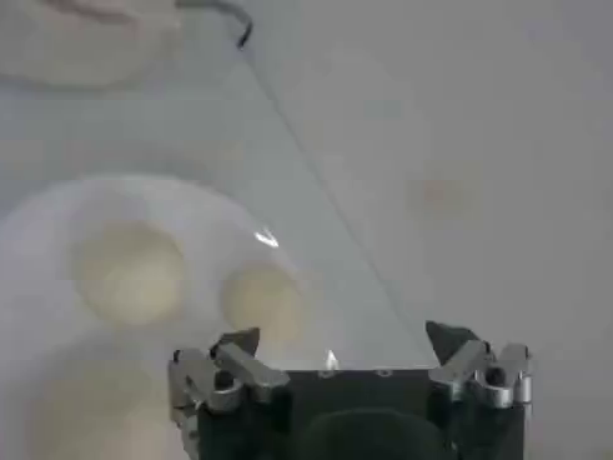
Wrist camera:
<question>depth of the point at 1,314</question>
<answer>0.262 m.</answer>
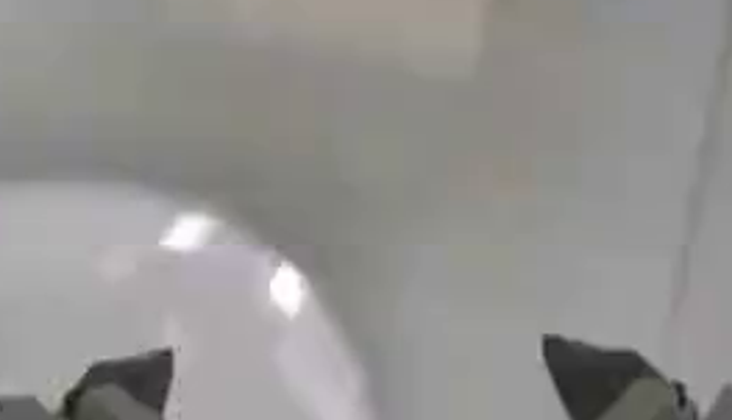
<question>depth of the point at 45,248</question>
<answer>0.400 m.</answer>
